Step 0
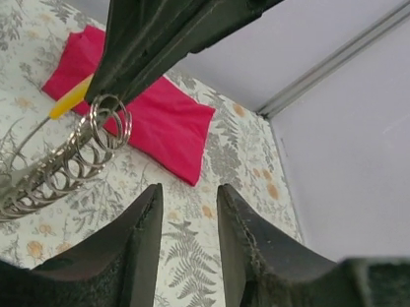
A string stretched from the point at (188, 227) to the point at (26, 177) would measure 46.9 cm.
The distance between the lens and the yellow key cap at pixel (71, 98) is 22.1 cm.
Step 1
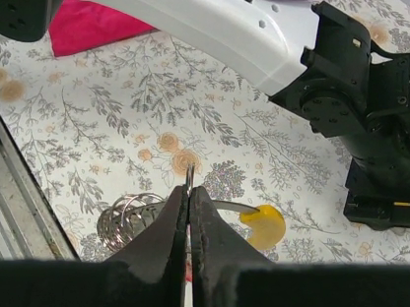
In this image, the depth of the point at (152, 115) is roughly 56.6 cm.
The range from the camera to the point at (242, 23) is 25.4 cm.
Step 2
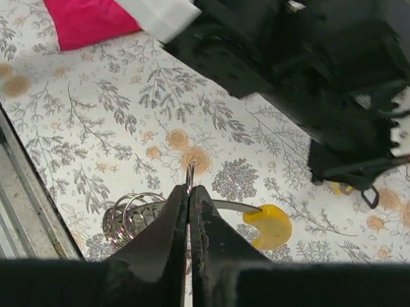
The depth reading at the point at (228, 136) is 53.3 cm.
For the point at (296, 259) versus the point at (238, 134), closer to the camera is the point at (296, 259).
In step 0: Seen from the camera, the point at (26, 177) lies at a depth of 14.6 cm.
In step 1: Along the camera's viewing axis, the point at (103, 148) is 53.6 cm out.
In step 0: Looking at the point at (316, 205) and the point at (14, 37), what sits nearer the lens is the point at (14, 37).
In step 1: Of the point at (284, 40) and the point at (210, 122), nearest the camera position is the point at (284, 40).
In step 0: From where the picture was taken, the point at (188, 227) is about 60.1 cm away.
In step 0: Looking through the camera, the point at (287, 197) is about 88.0 cm away.
